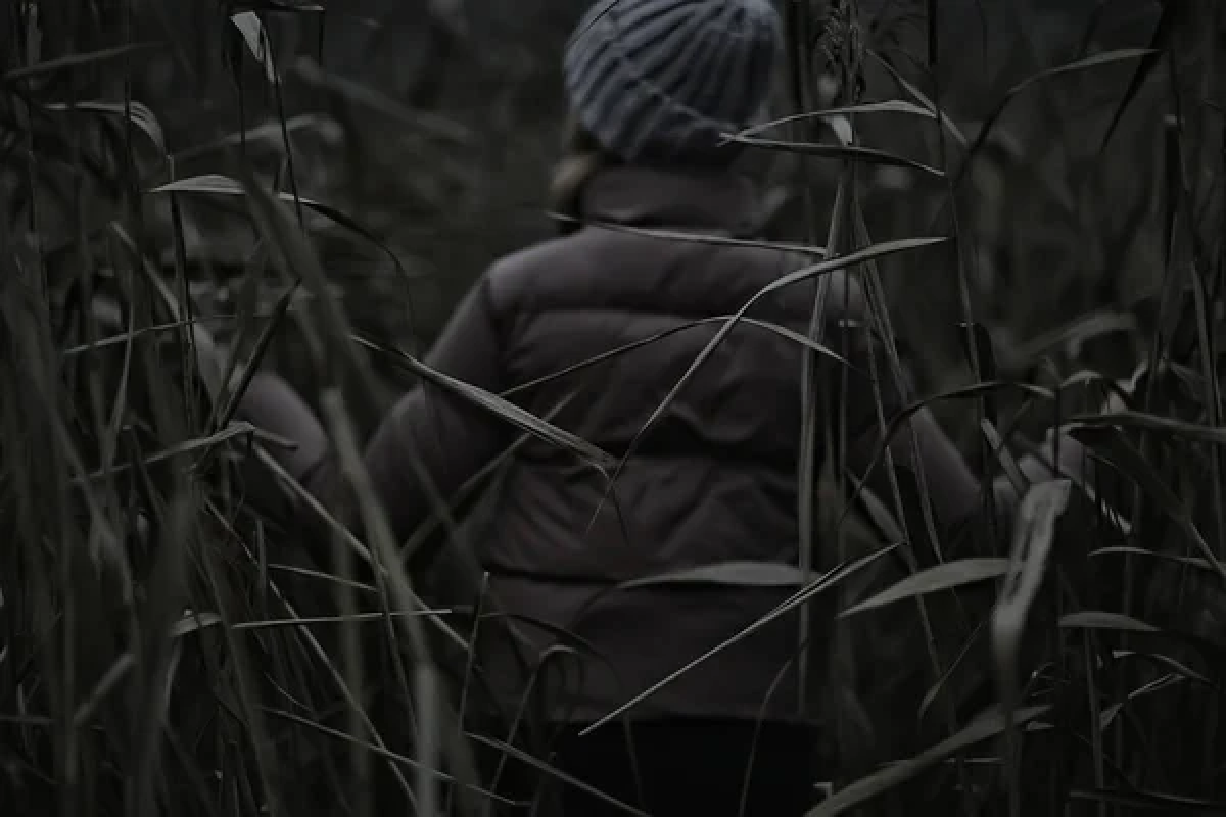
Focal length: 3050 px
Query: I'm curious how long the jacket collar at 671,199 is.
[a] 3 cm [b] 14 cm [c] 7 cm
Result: b
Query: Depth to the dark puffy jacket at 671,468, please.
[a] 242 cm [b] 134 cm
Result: a
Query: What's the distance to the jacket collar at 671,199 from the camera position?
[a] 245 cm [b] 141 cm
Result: a
